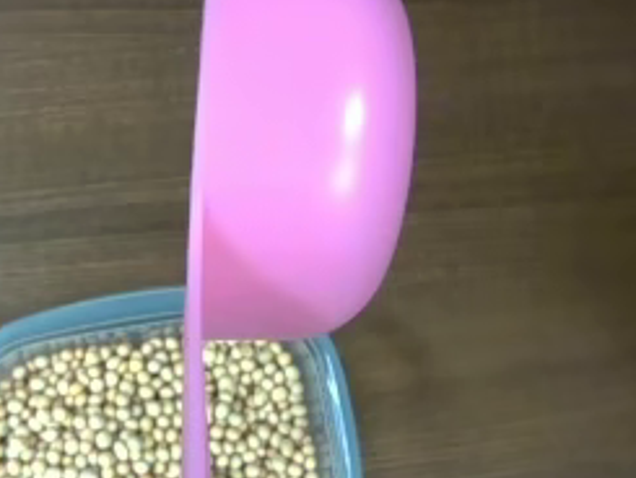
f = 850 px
> Estimate the camera's range to the spot at (478, 289). A rough figure will do.
~44 cm
> Compared to the spot at (89, 354), how much farther from the lens is the spot at (455, 346)? A rough figure will do.
~8 cm
> what depth is the spot at (401, 377) at
A rough figure will do.
~42 cm
